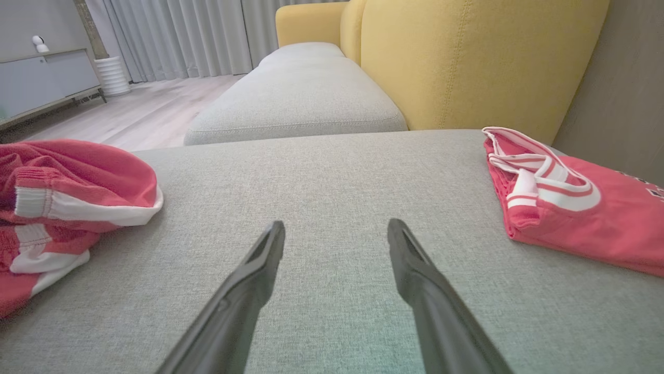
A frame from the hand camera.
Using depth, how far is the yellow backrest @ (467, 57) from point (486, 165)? Best guess: 12 in.
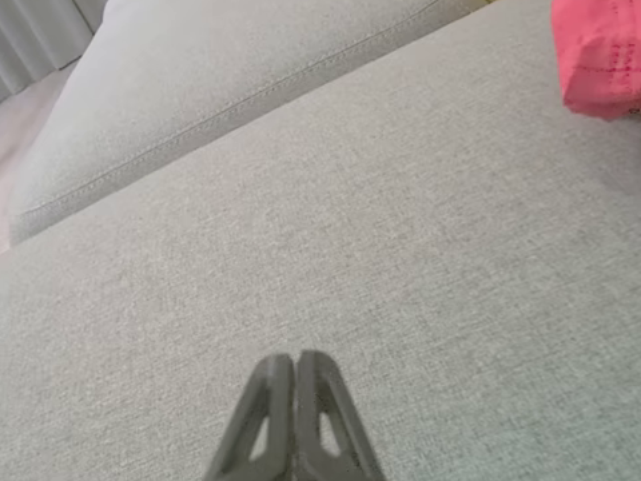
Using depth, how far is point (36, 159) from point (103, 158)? Best guess: 5 in.
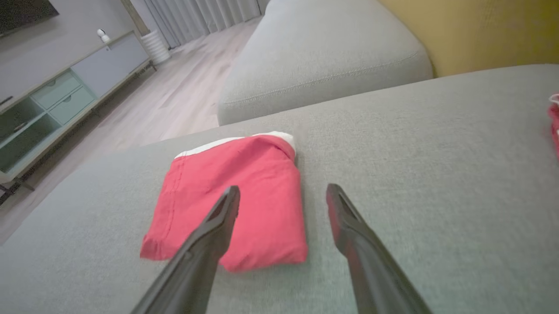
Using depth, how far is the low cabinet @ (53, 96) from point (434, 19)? Best guess: 98 in.
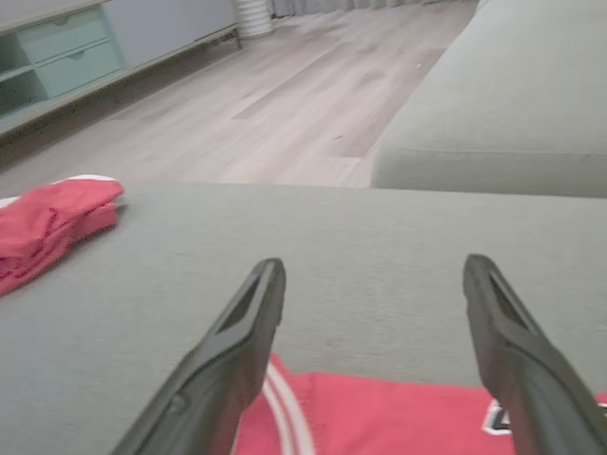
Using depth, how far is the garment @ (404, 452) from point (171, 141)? Best guess: 73 in.
